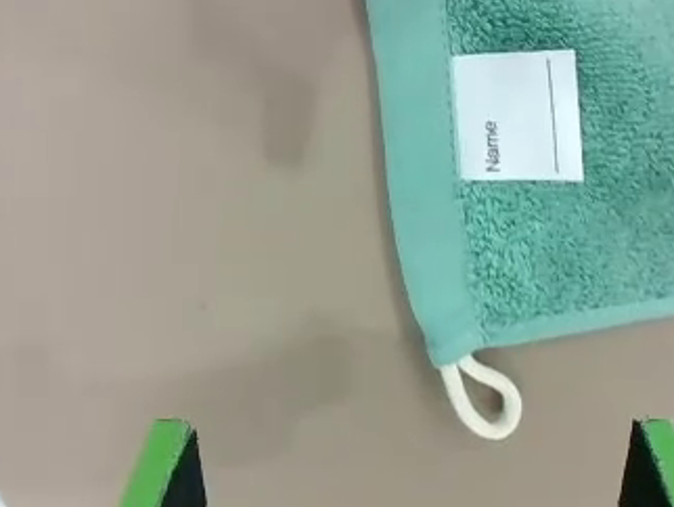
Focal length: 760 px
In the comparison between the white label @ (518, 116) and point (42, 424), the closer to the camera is the white label @ (518, 116).
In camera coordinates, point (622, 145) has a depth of 19 centimeters.
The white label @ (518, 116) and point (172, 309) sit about 11 centimeters from each other.
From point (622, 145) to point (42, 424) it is 19 centimeters.
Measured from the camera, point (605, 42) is 18 centimeters away.
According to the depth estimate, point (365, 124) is 19 centimeters from the camera.
